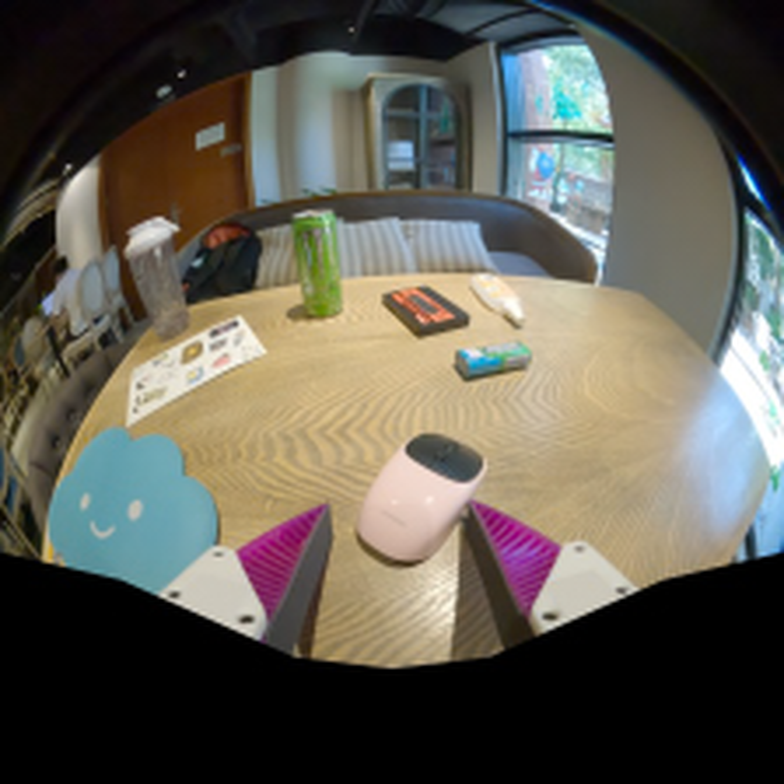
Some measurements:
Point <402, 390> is 0 millimeters above the table.
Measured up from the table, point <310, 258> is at 92 millimeters.
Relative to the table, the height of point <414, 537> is 30 millimeters.
